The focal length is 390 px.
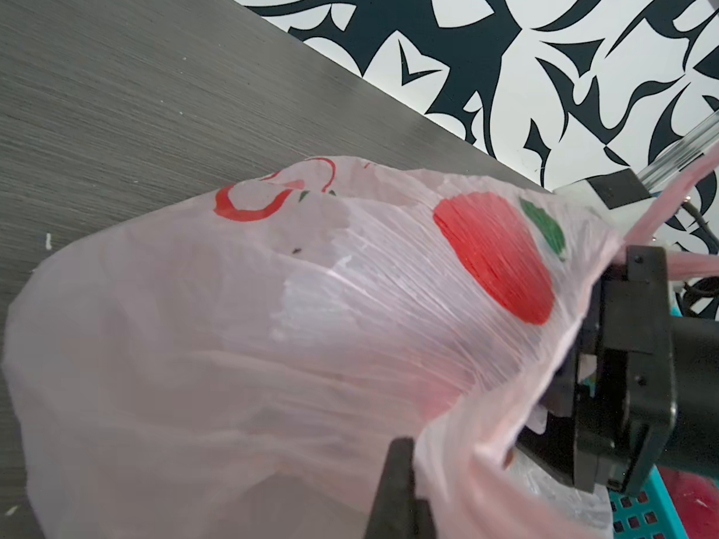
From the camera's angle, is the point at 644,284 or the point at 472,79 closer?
the point at 644,284

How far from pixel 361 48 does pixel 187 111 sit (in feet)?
1.050

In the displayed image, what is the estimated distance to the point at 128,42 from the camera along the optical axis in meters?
0.346

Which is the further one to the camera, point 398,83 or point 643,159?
point 643,159

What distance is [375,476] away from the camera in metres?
0.133

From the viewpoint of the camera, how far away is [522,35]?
0.561 metres

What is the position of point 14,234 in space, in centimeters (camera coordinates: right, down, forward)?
(-17.5, -1.8, 22.7)

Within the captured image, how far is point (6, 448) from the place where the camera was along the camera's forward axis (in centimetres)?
18.4

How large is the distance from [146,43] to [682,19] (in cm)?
76.3

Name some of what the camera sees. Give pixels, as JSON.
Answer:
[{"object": "plastic bag", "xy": [231, 342]}]

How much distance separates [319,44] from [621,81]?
53.4 centimetres

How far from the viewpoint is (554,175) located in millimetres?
779

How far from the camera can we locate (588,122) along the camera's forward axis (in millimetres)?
688

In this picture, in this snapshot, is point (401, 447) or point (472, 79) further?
point (472, 79)

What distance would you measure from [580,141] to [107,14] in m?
0.756

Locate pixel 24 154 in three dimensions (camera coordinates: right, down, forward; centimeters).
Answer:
(-19.2, -6.4, 25.1)

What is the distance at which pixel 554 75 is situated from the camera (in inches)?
24.12

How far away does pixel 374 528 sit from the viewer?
0.070m
